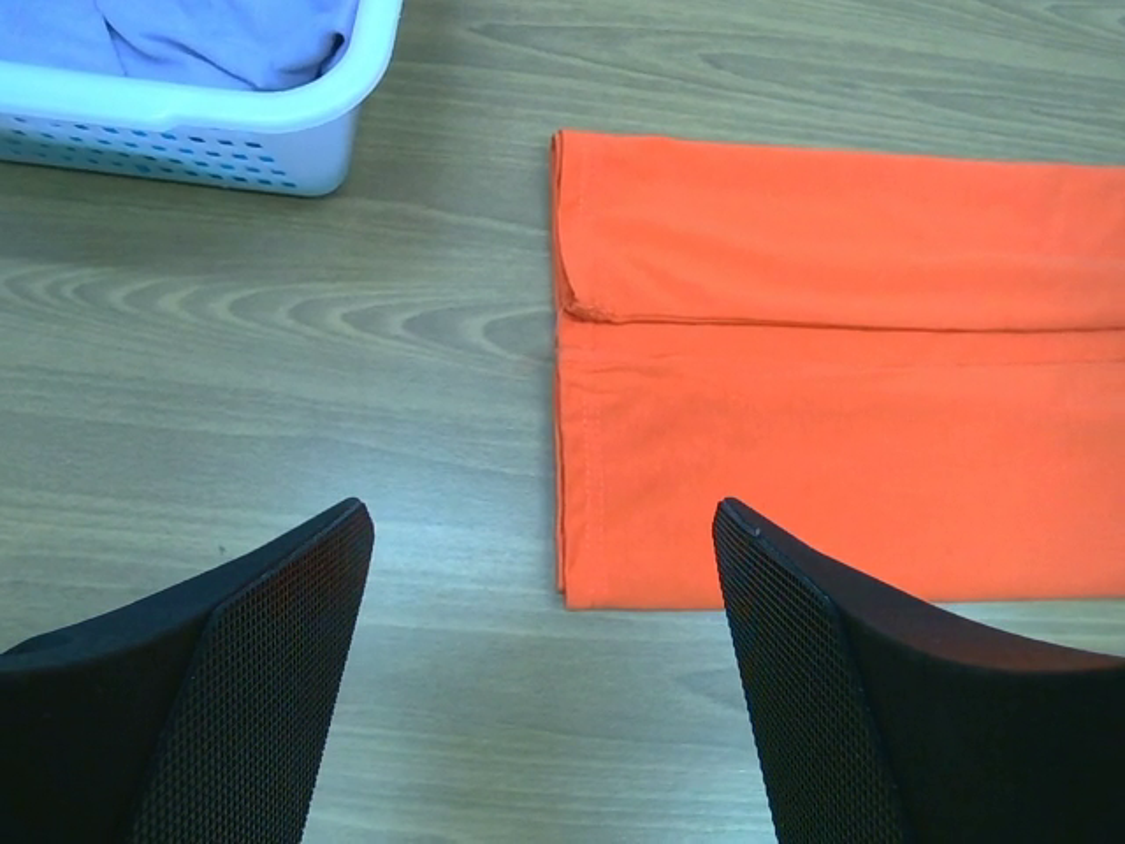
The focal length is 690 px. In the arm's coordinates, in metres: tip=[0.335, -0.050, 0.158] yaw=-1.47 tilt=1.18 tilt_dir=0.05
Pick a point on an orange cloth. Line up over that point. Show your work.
Orange cloth: at (862, 343)
Going straight down, the gripper lands at: (515, 570)
Offset right in the image ≈ 0.166 m
Offset up in the image ≈ 0.109 m
Image right, in the arm's axes = (cos(yaw), sin(yaw)) = (cos(-1.47), sin(-1.47)) = (0.101, -0.995)
Image up, in the arm's axes = (-sin(yaw), cos(yaw)) = (0.995, 0.101)
Move = offset right × image right + offset up × image up = 0.166 × (0.101, -0.995) + 0.109 × (0.995, 0.101) = (0.125, -0.154) m
Goal = tip + move = (0.335, -0.050) + (0.125, -0.154) = (0.460, -0.204) m
Distance to move = √(0.125² + (-0.154)²) = 0.198 m
Lined up before the move (within 0.02 m)? 0.198 ≥ 0.02, so no
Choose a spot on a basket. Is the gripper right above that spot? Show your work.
Basket: at (173, 122)
Going straight down, the gripper lands at: (515, 570)
Offset right in the image ≈ -0.114 m
Offset up in the image ≈ 0.128 m
Image right, in the arm's axes = (cos(yaw), sin(yaw)) = (cos(-1.47), sin(-1.47)) = (0.101, -0.995)
Image up, in the arm's axes = (-sin(yaw), cos(yaw)) = (0.995, 0.101)
Move = offset right × image right + offset up × image up = -0.114 × (0.101, -0.995) + 0.128 × (0.995, 0.101) = (0.116, 0.126) m
Goal = tip + move = (0.335, -0.050) + (0.116, 0.126) = (0.451, 0.076) m
Distance to move = √(0.116² + 0.126²) = 0.171 m
Lined up (within 0.02 m)? 0.171 ≥ 0.02, so no
